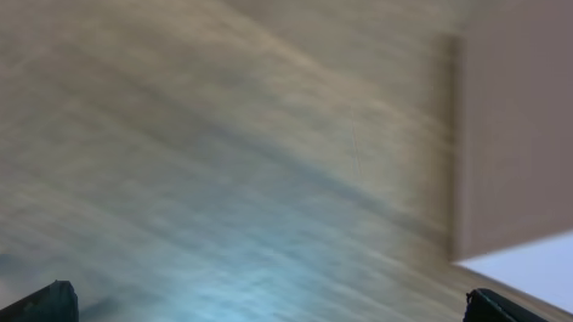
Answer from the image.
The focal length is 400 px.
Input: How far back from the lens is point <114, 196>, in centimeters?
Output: 15.6 cm, roughly.
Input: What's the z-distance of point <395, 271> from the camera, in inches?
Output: About 7.6 in.
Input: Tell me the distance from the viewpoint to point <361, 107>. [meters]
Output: Roughly 0.232 m.
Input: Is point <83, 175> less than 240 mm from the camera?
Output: Yes.
